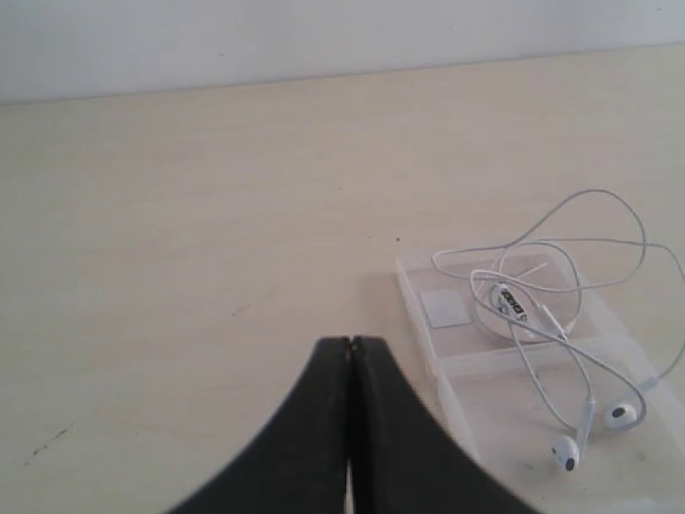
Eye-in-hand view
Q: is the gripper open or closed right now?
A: looks closed
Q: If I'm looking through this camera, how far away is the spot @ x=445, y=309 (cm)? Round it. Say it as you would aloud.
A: thirty-nine centimetres
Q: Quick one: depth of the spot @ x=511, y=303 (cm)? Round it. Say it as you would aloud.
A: thirty-nine centimetres
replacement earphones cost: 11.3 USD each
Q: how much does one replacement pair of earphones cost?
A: 11.3 USD
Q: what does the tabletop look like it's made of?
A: It looks like light-coloured wood or a wood-look laminate.
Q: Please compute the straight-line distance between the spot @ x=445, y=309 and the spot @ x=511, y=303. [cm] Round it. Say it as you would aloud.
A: four centimetres
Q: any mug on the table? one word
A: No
